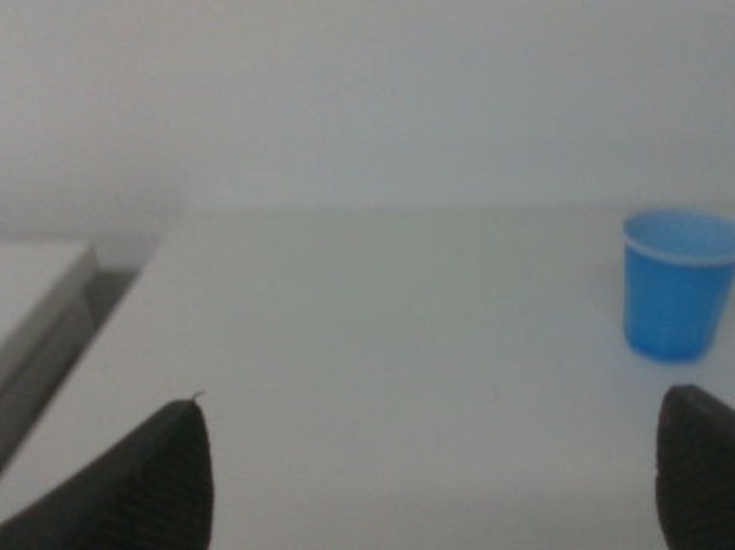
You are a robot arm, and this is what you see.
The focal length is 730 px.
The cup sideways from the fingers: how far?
right by 14.9 cm
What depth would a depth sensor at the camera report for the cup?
about 41.4 cm
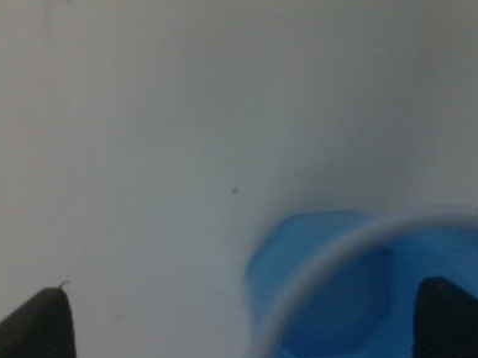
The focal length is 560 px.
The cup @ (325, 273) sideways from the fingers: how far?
right by 2.6 cm
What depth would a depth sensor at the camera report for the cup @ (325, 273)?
about 17.3 cm
